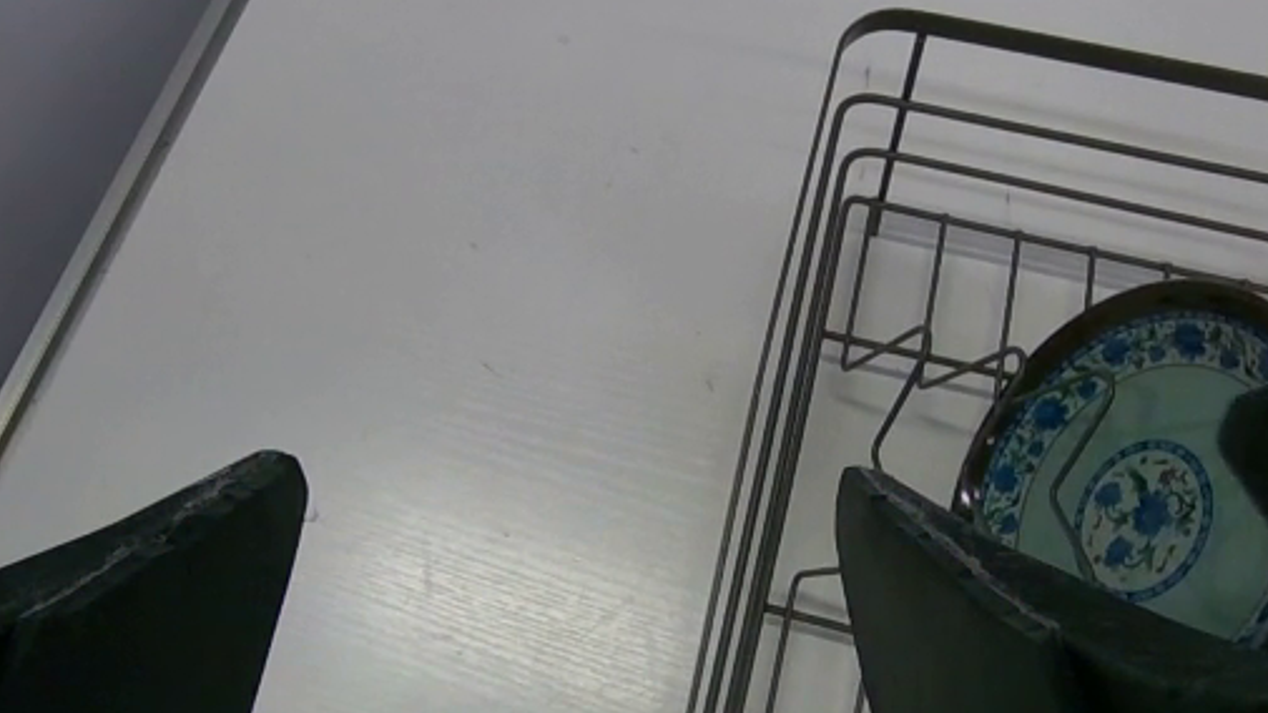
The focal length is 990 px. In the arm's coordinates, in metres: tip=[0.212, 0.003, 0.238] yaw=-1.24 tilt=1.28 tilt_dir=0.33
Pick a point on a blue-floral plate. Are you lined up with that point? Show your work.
Blue-floral plate: at (1096, 470)
Where the gripper would land if it went straight down: (585, 657)
Offset right in the picture ≈ 0.170 m
Offset up in the picture ≈ 0.056 m
Picture right, in the arm's axes = (cos(yaw), sin(yaw)) = (cos(-1.24), sin(-1.24)) = (0.325, -0.946)
Picture up, in the arm's axes = (-sin(yaw), cos(yaw)) = (0.946, 0.325)
Move = offset right * picture right + offset up * picture up = 0.170 * (0.325, -0.946) + 0.056 * (0.946, 0.325) = (0.108, -0.143) m
New position = tip + move = (0.212, 0.003) + (0.108, -0.143) = (0.320, -0.140) m
Distance to move = sqrt(0.108^2 + (-0.143)^2) = 0.179 m
Lined up (within 0.02 m)? 0.179 >= 0.02, so no
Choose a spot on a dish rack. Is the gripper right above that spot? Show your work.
Dish rack: at (1000, 176)
Where the gripper would land if it went straight down: (585, 657)
Offset right in the picture ≈ 0.176 m
Offset up in the picture ≈ 0.202 m
Picture right, in the arm's axes = (cos(yaw), sin(yaw)) = (cos(-1.24), sin(-1.24)) = (0.325, -0.946)
Picture up, in the arm's axes = (-sin(yaw), cos(yaw)) = (0.946, 0.325)
Move = offset right * picture right + offset up * picture up = 0.176 * (0.325, -0.946) + 0.202 * (0.946, 0.325) = (0.248, -0.101) m
New position = tip + move = (0.212, 0.003) + (0.248, -0.101) = (0.460, -0.098) m
Distance to move = sqrt(0.248^2 + (-0.101)^2) = 0.268 m
Lined up (within 0.02 m)? 0.268 >= 0.02, so no
